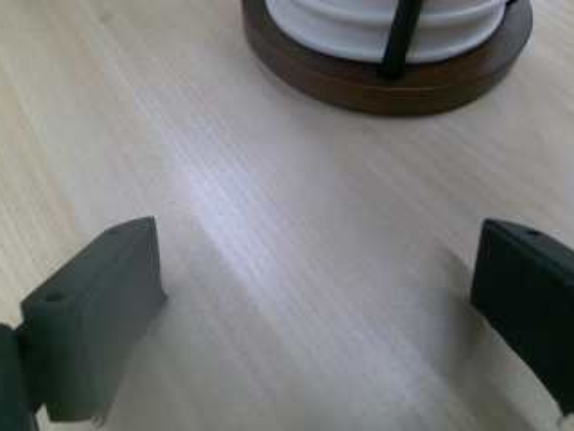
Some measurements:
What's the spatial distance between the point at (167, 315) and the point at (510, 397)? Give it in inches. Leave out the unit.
3.4
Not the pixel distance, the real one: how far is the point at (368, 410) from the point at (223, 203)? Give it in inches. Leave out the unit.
2.6
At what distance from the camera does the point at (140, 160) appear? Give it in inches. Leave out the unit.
4.9
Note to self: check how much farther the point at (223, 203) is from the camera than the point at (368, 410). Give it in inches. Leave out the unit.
1.0
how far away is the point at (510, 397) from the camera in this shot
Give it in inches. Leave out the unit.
3.6
